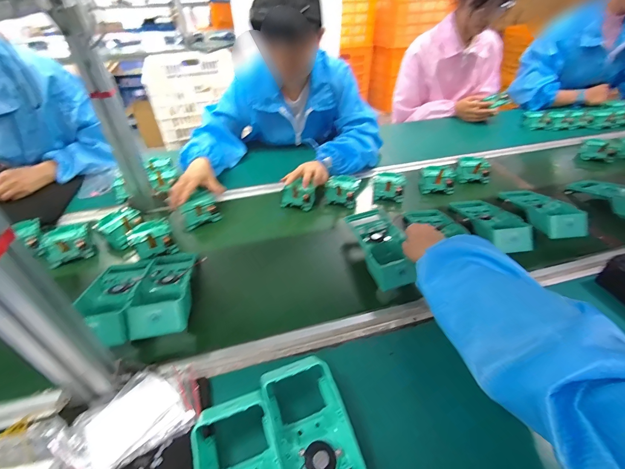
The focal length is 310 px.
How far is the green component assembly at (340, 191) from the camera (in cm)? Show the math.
Edges: (324, 189), (358, 189)
Physical size ≈ 8.5 cm
Apparent size = 358 - 324 = 34 px
Depth = focal length × physical size / apparent size = 310 × 8.5 / 34 = 77.5 cm
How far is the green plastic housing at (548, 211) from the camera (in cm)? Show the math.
Edges: (498, 197), (588, 227)
Physical size ≈ 20.7 cm
Apparent size = √((588 - 498)² + (227 - 197)²) = 95 px
Depth = focal length × physical size / apparent size = 310 × 20.7 / 95 = 67.5 cm
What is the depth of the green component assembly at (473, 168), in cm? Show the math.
Edges: (455, 170), (490, 170)
Physical size ≈ 9.3 cm
Apparent size = 490 - 455 = 35 px
Depth = focal length × physical size / apparent size = 310 × 9.3 / 35 = 82.4 cm
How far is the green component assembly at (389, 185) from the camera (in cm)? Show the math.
Edges: (372, 183), (406, 183)
Physical size ≈ 8.5 cm
Apparent size = 406 - 372 = 34 px
Depth = focal length × physical size / apparent size = 310 × 8.5 / 34 = 77.5 cm
